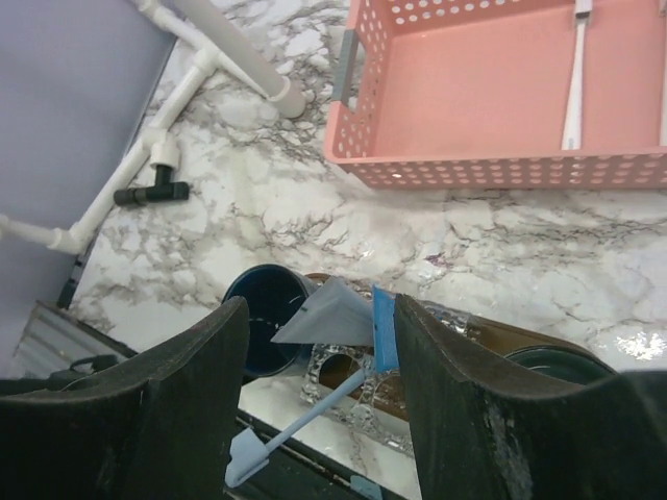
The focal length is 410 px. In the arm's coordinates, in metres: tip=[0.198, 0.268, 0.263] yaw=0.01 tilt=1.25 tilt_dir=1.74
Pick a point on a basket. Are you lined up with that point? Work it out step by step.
Basket: pixel (464, 85)
Going straight down, the gripper lands at: (390, 332)
Error right in the picture ≈ 0.041 m
Error up in the picture ≈ 0.269 m
Picture right, in the arm's axes = (cos(yaw), sin(yaw)) = (cos(0.01), sin(0.01)) = (1.000, 0.010)
Picture up, in the arm's axes = (-sin(yaw), cos(yaw)) = (-0.010, 1.000)
Move = error right × picture right + error up × picture up = 0.041 × (1.000, 0.010) + 0.269 × (-0.010, 1.000) = (0.038, 0.269) m
Goal = tip + move = (0.198, 0.268) + (0.038, 0.269) = (0.236, 0.537) m
Distance to move = √(0.038² + 0.269²) = 0.272 m
Lined up (within 0.02 m)? 0.272 ≥ 0.02, so no
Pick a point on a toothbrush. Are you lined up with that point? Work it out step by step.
Toothbrush: pixel (568, 138)
Going straight down, the gripper lands at: (390, 332)
Error right in the picture ≈ 0.121 m
Error up in the picture ≈ 0.180 m
Picture right, in the arm's axes = (cos(yaw), sin(yaw)) = (cos(0.01), sin(0.01)) = (1.000, 0.010)
Picture up, in the arm's axes = (-sin(yaw), cos(yaw)) = (-0.010, 1.000)
Move = error right × picture right + error up × picture up = 0.121 × (1.000, 0.010) + 0.180 × (-0.010, 1.000) = (0.119, 0.181) m
Goal = tip + move = (0.198, 0.268) + (0.119, 0.181) = (0.317, 0.449) m
Distance to move = √(0.119² + 0.181²) = 0.217 m
Lined up (within 0.02 m)? 0.217 ≥ 0.02, so no
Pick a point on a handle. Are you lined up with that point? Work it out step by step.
Handle: pixel (350, 39)
Going straight down, the gripper lands at: (390, 332)
Error right in the picture ≈ -0.049 m
Error up in the picture ≈ 0.296 m
Picture right, in the arm's axes = (cos(yaw), sin(yaw)) = (cos(0.01), sin(0.01)) = (1.000, 0.010)
Picture up, in the arm's axes = (-sin(yaw), cos(yaw)) = (-0.010, 1.000)
Move = error right × picture right + error up × picture up = -0.049 × (1.000, 0.010) + 0.296 × (-0.010, 1.000) = (-0.052, 0.296) m
Goal = tip + move = (0.198, 0.268) + (-0.052, 0.296) = (0.146, 0.564) m
Distance to move = √((-0.052)² + 0.296²) = 0.301 m
Lined up (within 0.02 m)? 0.301 ≥ 0.02, so no
